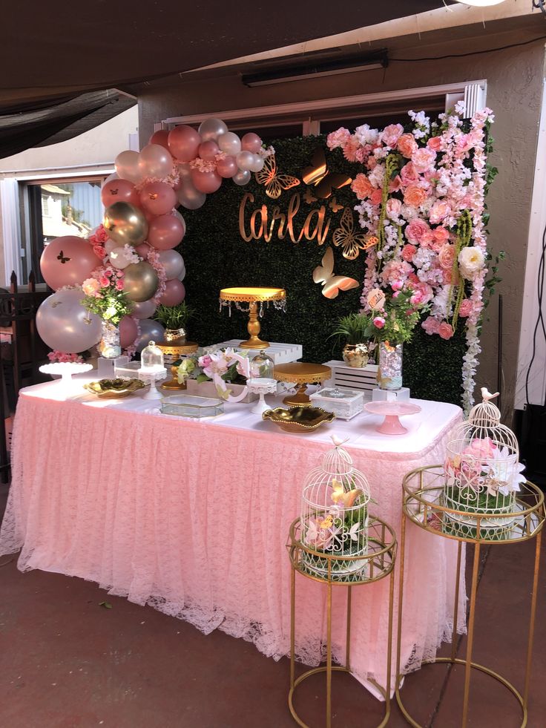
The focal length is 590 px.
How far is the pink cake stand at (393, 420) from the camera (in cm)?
231.2
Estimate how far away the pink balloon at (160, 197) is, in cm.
383.0
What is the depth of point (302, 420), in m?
2.354
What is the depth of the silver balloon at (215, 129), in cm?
390.2
